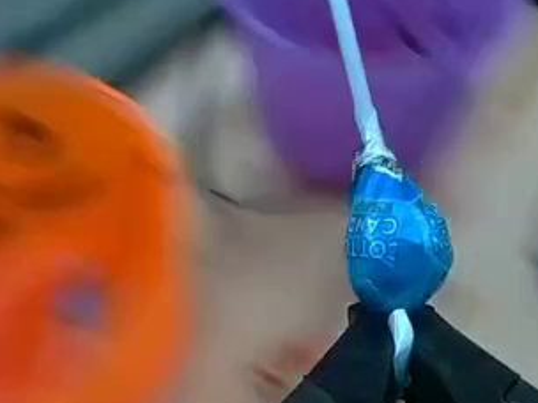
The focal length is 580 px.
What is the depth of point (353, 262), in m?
0.102
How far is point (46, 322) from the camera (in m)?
0.334
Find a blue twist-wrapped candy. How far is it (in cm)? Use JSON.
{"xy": [399, 243], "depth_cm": 9.9}
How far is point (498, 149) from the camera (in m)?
0.453
